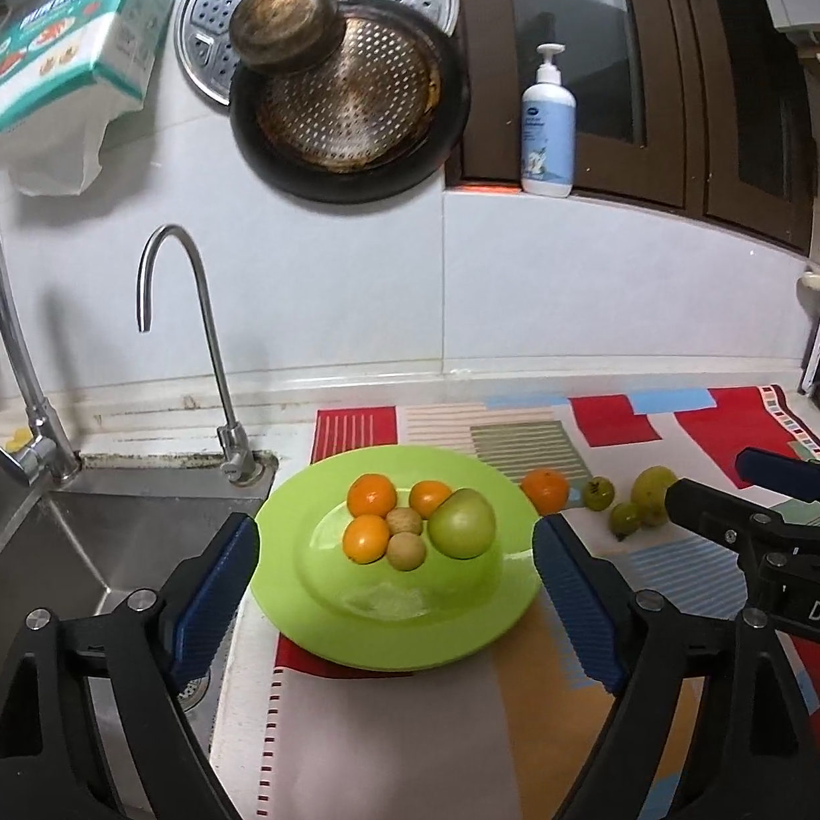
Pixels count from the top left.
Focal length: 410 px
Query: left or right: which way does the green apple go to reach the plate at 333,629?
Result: left
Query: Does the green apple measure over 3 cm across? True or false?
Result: true
